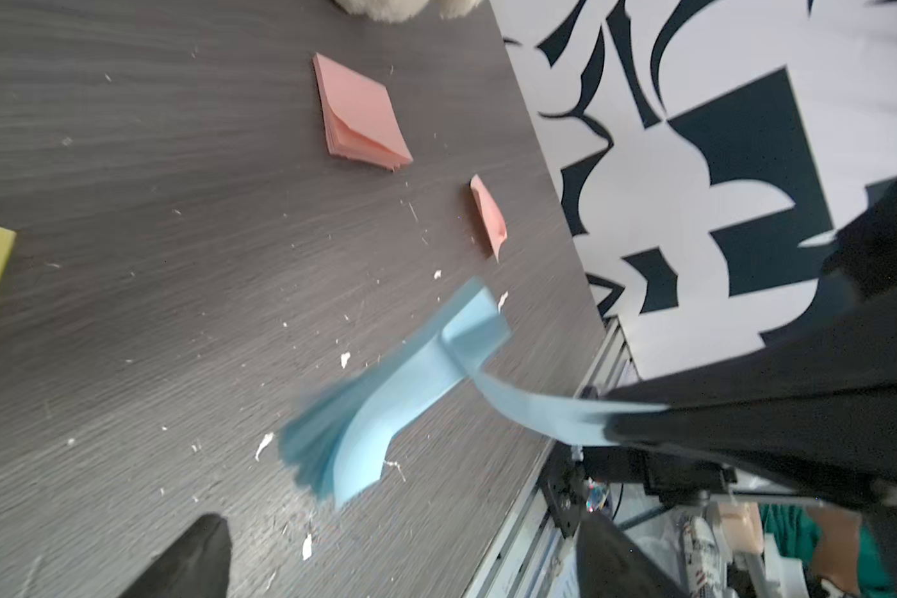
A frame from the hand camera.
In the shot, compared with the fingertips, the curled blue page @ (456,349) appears higher.
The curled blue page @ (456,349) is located 47 millimetres from the end effector's fingertips.
